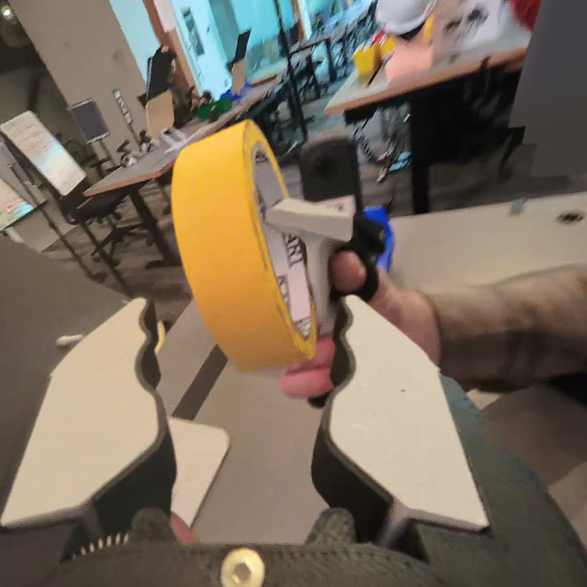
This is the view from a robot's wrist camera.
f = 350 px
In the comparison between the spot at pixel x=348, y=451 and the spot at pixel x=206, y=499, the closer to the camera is the spot at pixel x=348, y=451.
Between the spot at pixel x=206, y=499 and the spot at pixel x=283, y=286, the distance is 36.3 cm.
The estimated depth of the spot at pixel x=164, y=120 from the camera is 260.9 cm.
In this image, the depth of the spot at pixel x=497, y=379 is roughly 34.8 cm.
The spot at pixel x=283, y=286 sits 17.8 cm from the camera.
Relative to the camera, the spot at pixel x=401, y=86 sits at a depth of 163.7 cm.
